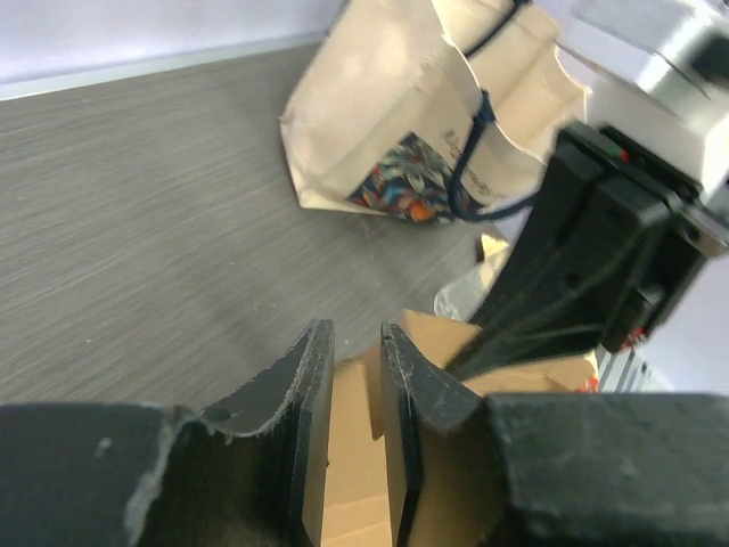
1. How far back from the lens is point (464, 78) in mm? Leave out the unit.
416
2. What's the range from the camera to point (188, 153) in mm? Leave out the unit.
521
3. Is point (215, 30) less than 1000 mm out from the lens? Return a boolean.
True
